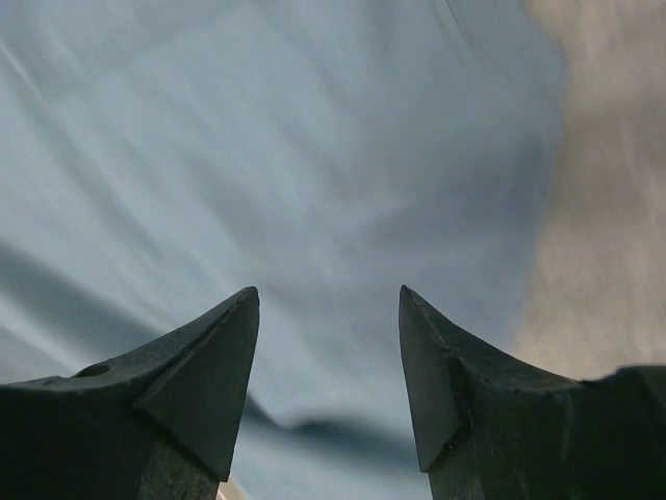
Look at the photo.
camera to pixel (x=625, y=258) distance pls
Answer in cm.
roughly 17.8 centimetres
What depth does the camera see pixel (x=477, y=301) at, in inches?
roughly 7.8 inches
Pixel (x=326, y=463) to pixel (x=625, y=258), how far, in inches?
roughly 8.1 inches
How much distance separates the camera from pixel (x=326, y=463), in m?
roughly 0.258 metres
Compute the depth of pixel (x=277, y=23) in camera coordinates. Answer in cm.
roughly 17.5 centimetres
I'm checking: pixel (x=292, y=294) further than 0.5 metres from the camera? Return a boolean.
false
